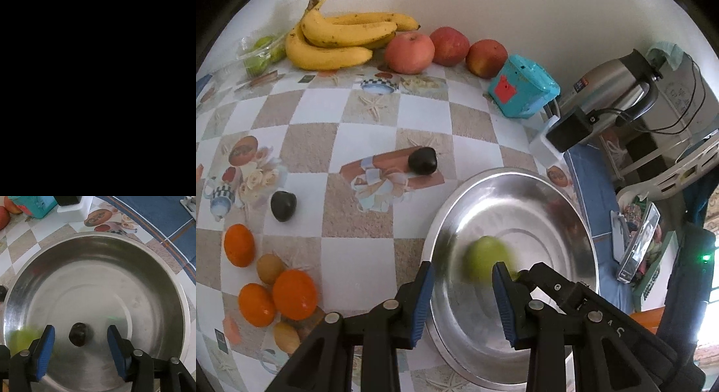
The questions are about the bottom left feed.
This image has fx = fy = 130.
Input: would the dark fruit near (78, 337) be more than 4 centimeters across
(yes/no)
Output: no
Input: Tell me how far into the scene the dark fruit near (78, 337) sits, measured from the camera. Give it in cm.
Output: The camera is 14.0 centimeters from the dark fruit near (78, 337).
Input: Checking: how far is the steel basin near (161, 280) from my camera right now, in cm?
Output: It's 12.1 centimeters away.
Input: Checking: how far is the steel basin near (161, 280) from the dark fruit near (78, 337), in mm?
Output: It comes to 110 millimeters.
